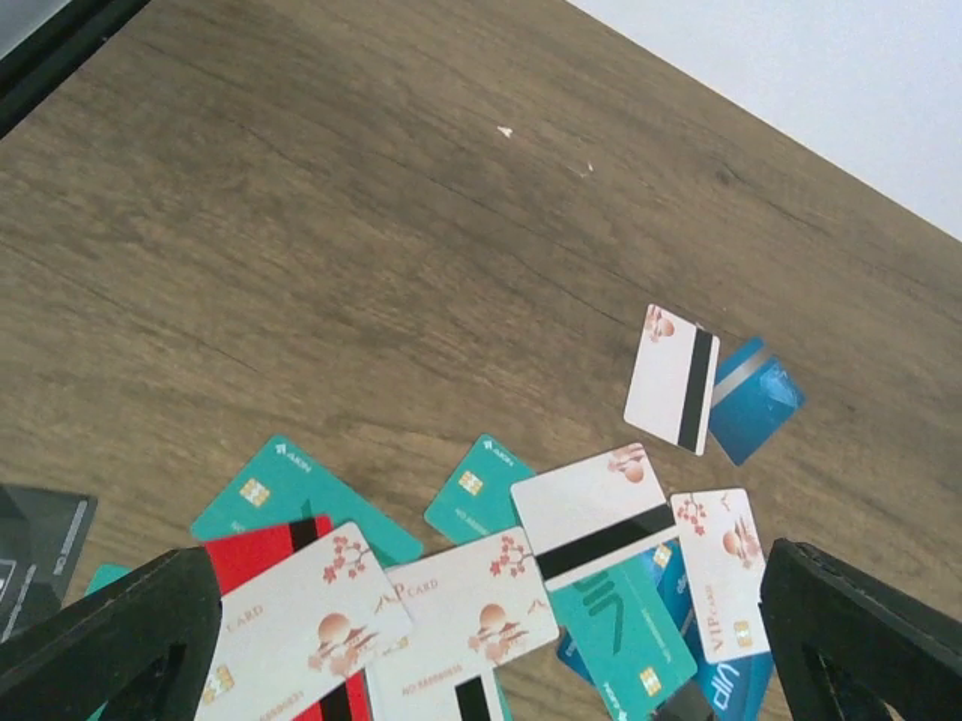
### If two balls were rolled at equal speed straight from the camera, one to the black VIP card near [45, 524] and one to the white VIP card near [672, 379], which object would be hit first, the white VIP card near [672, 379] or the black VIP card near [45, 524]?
the black VIP card

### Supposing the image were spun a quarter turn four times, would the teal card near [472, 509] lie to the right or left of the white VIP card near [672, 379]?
left

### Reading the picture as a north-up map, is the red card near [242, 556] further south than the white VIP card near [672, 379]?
yes

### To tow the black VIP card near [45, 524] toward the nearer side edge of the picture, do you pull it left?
yes

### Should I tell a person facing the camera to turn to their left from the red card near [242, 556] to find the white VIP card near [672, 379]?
yes

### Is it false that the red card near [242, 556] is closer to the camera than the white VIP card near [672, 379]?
no

